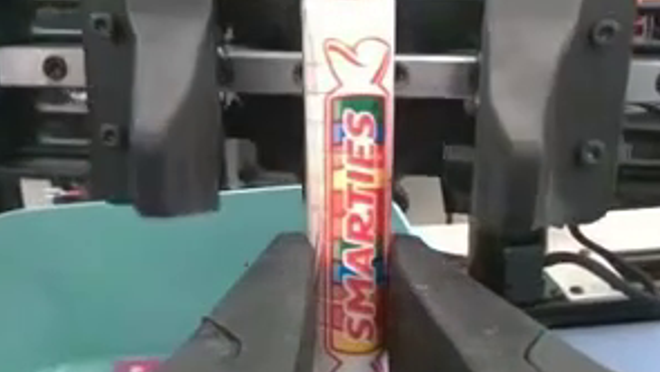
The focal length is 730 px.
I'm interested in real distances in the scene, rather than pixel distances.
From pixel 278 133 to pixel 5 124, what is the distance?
6.9cm

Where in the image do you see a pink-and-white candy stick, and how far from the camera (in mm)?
(352, 113), 98 mm

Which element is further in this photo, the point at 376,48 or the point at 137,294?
the point at 137,294

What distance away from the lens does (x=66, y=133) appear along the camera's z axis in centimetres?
18.2

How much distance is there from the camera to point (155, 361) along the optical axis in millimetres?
488

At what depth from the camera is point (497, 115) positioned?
103 mm

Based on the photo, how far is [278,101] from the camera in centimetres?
16.9

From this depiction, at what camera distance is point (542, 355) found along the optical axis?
2.79 inches

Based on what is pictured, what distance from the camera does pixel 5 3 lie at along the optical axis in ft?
0.56

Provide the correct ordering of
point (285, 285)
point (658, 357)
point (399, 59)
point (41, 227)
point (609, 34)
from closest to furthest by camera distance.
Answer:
point (285, 285), point (609, 34), point (399, 59), point (41, 227), point (658, 357)

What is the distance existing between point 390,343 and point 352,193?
0.02m

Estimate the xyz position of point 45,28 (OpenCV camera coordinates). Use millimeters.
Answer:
(-71, -39, 174)

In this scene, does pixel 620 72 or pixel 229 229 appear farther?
pixel 229 229

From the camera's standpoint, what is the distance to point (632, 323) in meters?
0.52

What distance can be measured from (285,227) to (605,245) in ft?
0.94

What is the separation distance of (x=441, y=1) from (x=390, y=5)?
0.07m

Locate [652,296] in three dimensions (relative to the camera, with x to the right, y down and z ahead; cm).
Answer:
(22.4, 7.7, 52.6)

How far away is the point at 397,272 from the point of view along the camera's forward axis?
0.10m
